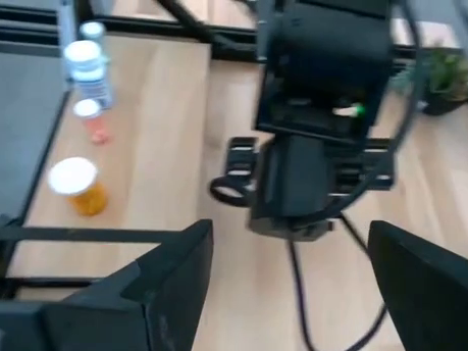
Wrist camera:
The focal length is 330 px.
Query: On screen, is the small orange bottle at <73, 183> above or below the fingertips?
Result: above
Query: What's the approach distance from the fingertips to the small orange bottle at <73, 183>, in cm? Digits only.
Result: 22.1
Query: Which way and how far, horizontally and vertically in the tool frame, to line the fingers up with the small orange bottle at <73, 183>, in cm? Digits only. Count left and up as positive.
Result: (20.5, -6.8)
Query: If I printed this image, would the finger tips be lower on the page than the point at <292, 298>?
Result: no
